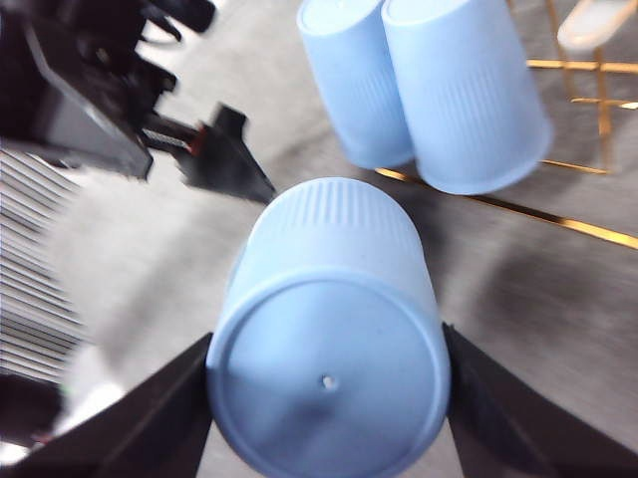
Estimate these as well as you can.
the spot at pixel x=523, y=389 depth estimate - 0.09m.
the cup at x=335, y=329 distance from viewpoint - 0.09m.
